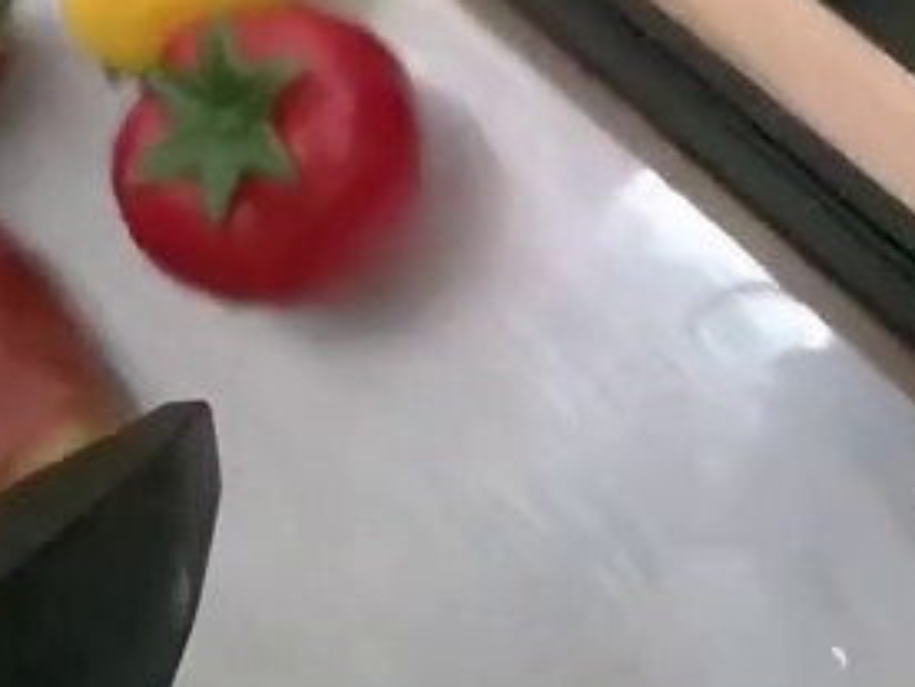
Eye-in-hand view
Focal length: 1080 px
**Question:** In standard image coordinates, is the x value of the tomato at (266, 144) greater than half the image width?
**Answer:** No.

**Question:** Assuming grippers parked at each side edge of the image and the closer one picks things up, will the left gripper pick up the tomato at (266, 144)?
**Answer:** Yes.

